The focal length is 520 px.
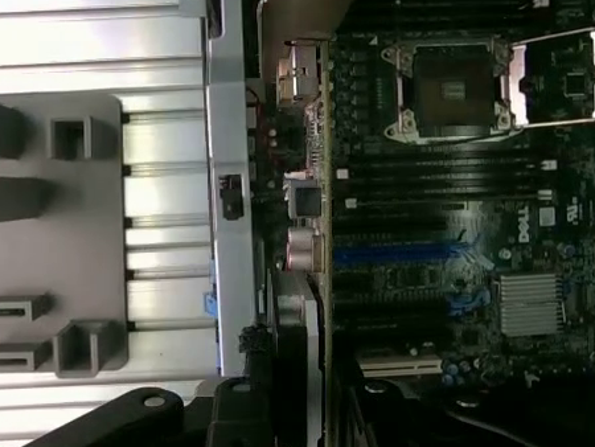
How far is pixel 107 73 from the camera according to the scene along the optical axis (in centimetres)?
38.0

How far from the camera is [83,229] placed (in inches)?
15.12

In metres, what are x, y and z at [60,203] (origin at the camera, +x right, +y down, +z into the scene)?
(-0.179, -0.015, 0.381)

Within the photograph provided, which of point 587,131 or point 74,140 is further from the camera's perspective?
point 587,131

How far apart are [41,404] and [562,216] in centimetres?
41.9

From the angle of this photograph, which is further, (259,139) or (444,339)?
(444,339)

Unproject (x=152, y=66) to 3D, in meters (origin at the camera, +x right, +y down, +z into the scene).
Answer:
(-0.109, -0.118, 0.381)

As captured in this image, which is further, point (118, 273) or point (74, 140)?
point (118, 273)

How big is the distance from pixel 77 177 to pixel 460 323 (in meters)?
0.305

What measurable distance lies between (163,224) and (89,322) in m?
0.092

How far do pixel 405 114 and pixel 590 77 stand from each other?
0.463 feet

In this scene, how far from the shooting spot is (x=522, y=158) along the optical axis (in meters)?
0.386

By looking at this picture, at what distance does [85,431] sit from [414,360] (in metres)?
0.324

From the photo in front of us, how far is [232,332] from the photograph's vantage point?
23.0 cm

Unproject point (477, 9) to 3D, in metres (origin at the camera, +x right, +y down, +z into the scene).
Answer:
(0.130, -0.155, 0.374)

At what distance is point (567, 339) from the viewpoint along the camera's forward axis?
401 mm

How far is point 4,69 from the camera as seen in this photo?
1.231 ft

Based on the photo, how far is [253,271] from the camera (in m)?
0.230

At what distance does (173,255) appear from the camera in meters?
0.394

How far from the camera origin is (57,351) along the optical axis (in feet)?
1.147

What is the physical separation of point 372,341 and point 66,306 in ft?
0.754
